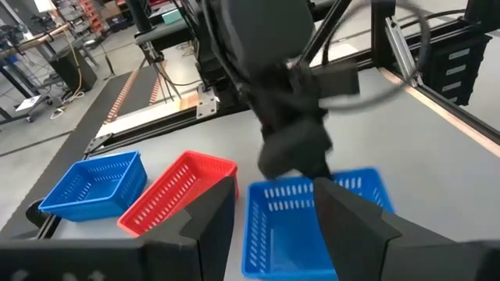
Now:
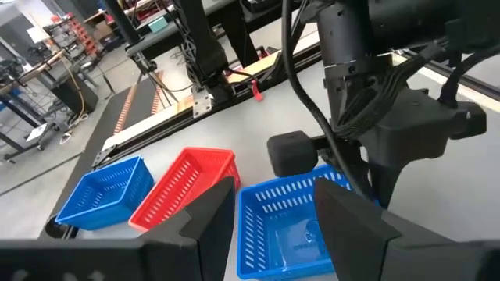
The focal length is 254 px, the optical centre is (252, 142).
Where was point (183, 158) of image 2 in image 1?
[183, 161]
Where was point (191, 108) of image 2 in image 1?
[194, 108]
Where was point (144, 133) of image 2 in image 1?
[143, 126]
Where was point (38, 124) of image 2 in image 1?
[31, 95]
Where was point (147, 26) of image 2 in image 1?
[160, 16]
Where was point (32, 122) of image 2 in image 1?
[24, 92]
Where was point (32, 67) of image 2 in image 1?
[33, 36]
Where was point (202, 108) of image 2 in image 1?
[207, 109]
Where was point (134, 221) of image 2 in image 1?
[123, 222]
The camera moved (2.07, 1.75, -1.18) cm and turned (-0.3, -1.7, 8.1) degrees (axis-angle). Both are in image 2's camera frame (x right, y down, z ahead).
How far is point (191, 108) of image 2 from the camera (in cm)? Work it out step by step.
In image 1: (194, 108)
Lens distortion: small
Corrected for the turn = (194, 108) rotated by (0.3, 1.7, -8.1) degrees = (198, 115)
Shift in x = 198 - 191 = 7 px, too small to triangulate
Depth by eye ≈ 66.3 cm
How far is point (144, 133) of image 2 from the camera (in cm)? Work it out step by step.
In image 1: (143, 126)
Lens distortion: small
Corrected for the turn = (143, 126) rotated by (0.3, 1.7, -8.1) degrees = (151, 140)
Shift in x = 151 - 144 = 7 px, too small to triangulate
Depth by eye ≈ 67.4 cm
